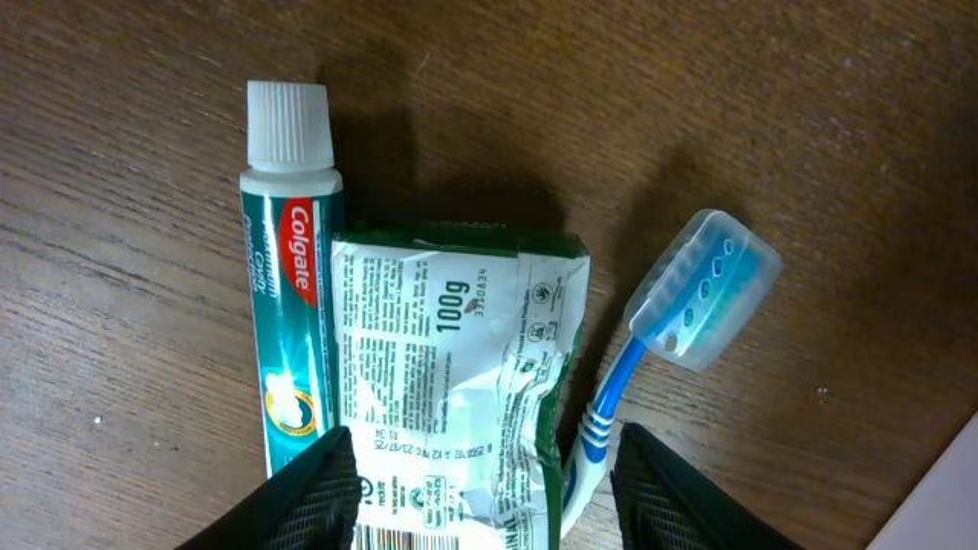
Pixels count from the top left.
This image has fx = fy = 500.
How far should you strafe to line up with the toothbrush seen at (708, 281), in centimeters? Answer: 5.1 centimeters right
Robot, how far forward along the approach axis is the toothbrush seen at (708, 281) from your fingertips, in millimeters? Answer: 31 millimeters
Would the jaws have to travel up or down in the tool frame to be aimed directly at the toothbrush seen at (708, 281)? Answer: up
